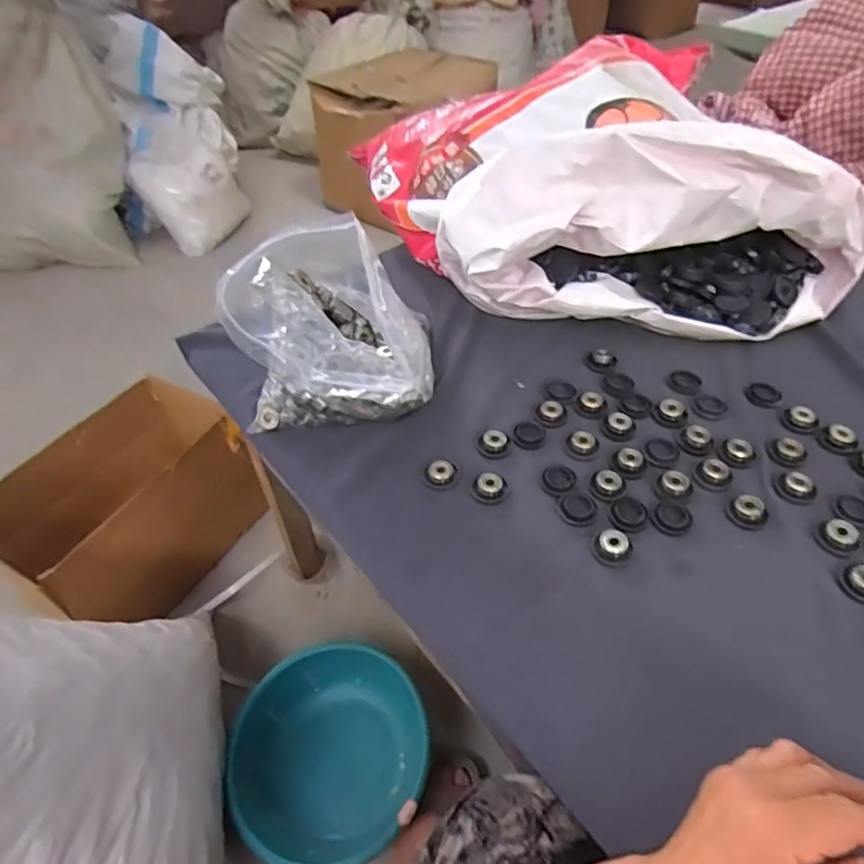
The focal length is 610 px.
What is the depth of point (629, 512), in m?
0.514
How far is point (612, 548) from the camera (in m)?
0.486
